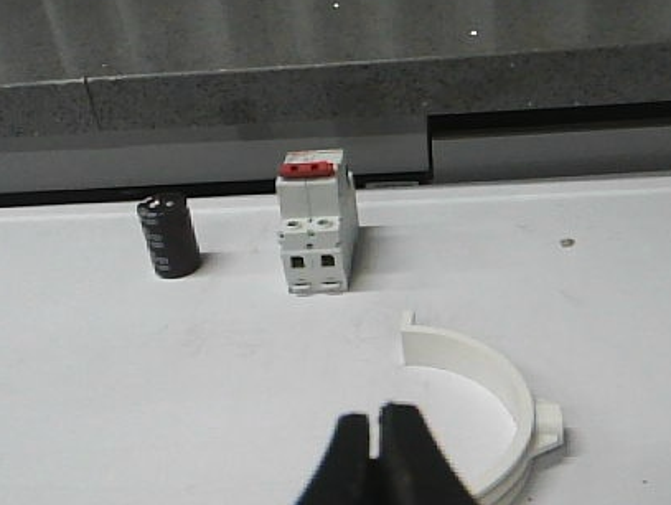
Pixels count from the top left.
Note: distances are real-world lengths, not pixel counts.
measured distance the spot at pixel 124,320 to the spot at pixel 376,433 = 22 cm.
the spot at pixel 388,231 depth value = 53 cm.
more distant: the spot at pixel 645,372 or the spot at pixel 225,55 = The spot at pixel 225,55.
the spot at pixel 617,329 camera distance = 41 cm.
